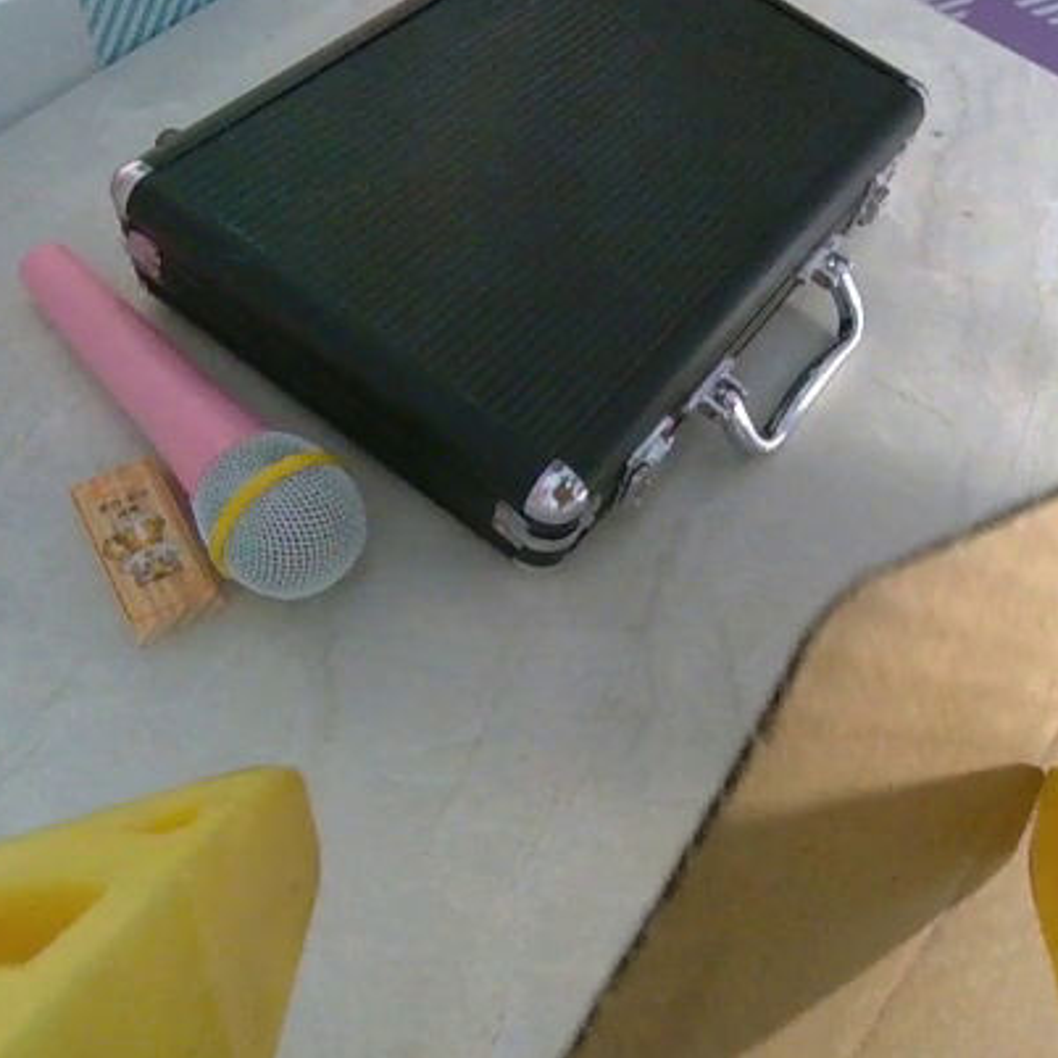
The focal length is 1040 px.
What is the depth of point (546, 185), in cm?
39.8
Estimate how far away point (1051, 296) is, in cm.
52.4
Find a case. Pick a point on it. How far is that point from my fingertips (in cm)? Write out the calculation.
Where the fingertips would meet: at (675, 828), depth ~ 9.3 cm
Case: at (498, 230), depth ~ 38.1 cm
Forward = object depth - fingertip depth = 38.1 - 9.3 = 28.8 cm
Right of the fingertips ~ -6.3 cm
Down from the fingertips ~ -11.2 cm
Straight-line distance = sqrt(forward**2 + right**2 + down**2) = sqrt(28.8**2 + (-6.3)**2 + (-11.2)**2) = 31.5 cm
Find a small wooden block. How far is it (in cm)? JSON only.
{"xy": [164, 580], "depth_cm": 33.8}
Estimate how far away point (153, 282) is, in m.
0.388
